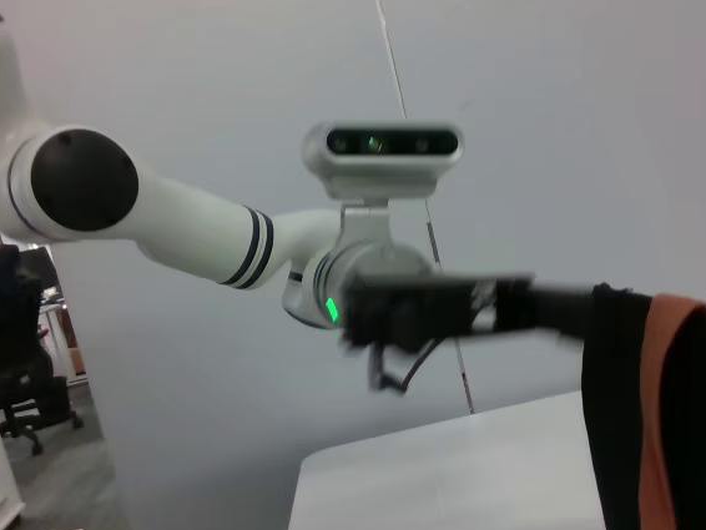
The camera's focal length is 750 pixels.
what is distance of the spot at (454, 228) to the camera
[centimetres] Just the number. 78.1
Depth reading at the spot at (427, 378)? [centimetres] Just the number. 80.2
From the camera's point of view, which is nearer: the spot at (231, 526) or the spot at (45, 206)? spot at (45, 206)
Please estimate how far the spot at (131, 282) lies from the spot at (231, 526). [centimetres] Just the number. 28.5
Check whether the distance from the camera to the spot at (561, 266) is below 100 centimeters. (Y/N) Y
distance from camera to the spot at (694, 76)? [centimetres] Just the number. 75.1
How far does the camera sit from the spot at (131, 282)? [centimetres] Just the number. 79.4
